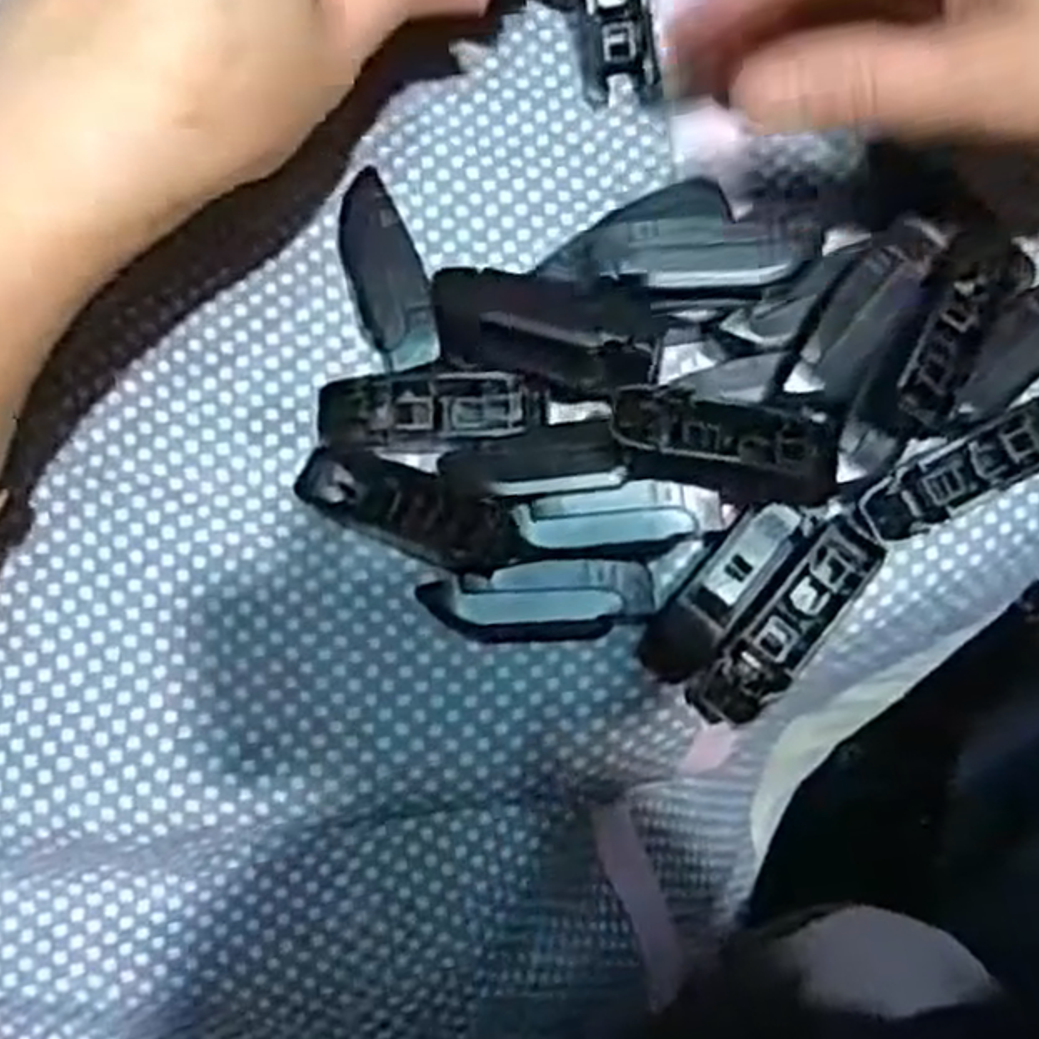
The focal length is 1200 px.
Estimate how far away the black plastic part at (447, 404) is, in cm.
29.7
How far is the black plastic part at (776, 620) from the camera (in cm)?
29.0
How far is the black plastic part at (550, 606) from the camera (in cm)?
28.3
